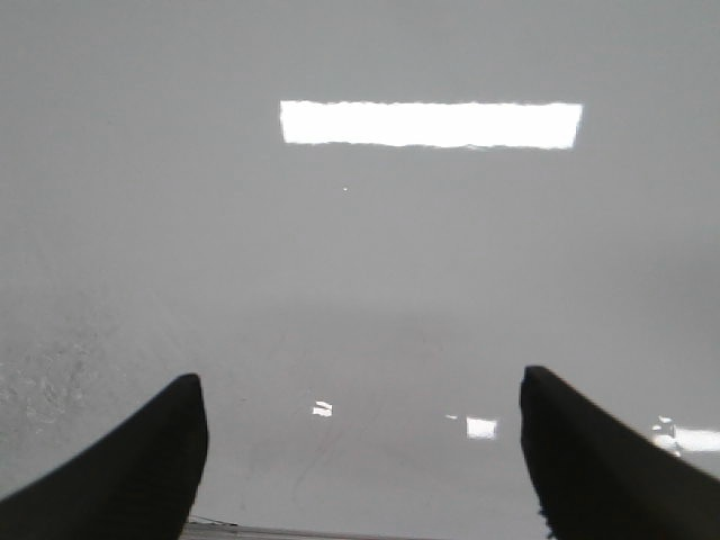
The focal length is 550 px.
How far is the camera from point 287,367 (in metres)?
0.336

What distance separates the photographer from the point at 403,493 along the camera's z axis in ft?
1.044

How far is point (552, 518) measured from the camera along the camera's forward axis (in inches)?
3.96

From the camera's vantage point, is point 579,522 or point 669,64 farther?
point 669,64

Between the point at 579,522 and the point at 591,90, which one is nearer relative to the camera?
the point at 579,522

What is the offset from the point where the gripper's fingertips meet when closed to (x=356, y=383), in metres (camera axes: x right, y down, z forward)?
(-0.006, 0.043, 0.214)

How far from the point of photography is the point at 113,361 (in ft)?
1.121

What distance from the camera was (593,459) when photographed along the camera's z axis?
0.273ft

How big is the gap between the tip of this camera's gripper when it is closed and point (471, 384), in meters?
0.224

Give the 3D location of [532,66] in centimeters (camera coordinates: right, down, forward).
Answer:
(11.0, -12.5, 36.4)

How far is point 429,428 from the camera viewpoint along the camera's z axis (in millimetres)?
324

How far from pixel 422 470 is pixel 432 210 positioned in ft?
0.512

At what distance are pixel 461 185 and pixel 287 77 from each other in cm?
13.9

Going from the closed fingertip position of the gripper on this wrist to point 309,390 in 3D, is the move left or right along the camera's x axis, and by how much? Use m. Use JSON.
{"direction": "left", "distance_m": 0.034}

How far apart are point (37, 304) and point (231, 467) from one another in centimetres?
16.1

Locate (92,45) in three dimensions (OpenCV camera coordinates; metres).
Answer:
(-0.188, -0.147, 0.385)

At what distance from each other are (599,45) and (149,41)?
303 mm

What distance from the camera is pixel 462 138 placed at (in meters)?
0.358

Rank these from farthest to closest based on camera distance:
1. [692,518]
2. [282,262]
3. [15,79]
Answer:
[15,79], [282,262], [692,518]

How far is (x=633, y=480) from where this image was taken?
0.240ft

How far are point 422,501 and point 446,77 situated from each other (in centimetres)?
26.5

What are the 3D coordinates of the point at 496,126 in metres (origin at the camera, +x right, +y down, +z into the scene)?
(0.086, -0.085, 0.358)

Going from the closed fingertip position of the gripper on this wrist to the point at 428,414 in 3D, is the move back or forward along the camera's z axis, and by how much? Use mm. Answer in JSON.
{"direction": "forward", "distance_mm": 208}

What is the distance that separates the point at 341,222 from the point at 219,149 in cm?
9.6

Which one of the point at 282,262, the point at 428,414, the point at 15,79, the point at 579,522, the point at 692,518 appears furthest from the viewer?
the point at 15,79

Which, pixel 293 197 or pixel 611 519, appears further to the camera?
pixel 293 197

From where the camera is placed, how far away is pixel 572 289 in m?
0.334
